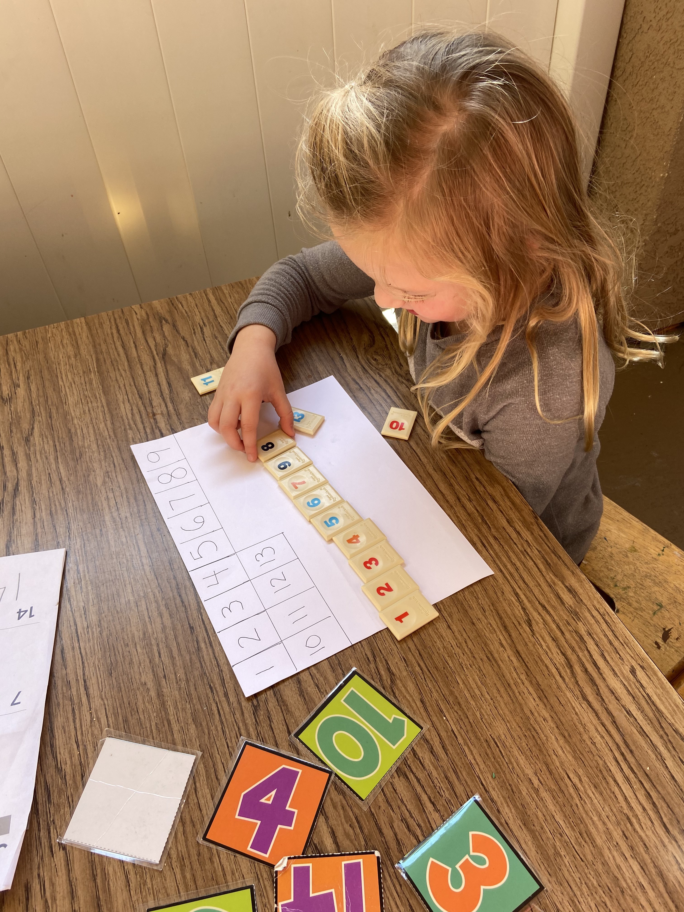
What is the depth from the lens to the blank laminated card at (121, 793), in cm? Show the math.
Edge pixels: (148, 744), (109, 857)
Real span parallel to the image plane ~ 8.5 cm
Span in pixels = sqrt((148 - 109)**2 + (857 - 744)**2) = 120 px
Focal length ~ 600 px
Distance = focal length * real span / span in pixels = 600 * 8.5 / 120 = 42.5 cm
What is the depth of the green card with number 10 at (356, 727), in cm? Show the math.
Edge pixels: (324, 699), (395, 764)
Real span parallel to the image plane ~ 7.2 cm
Span in pixels = sqrt((395 - 324)**2 + (764 - 699)**2) = 96 px
Distance = focal length * real span / span in pixels = 600 * 7.2 / 96 = 45.0 cm
